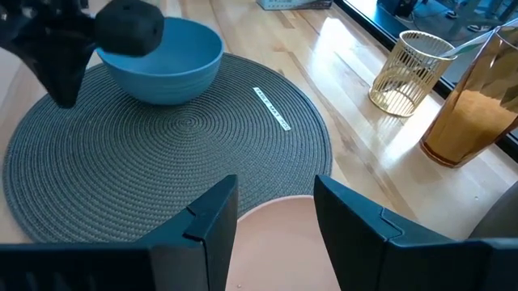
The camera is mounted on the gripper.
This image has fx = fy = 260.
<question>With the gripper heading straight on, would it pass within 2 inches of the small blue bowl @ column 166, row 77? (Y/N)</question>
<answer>N</answer>
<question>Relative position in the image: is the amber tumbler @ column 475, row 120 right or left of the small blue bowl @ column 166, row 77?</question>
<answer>Right</answer>
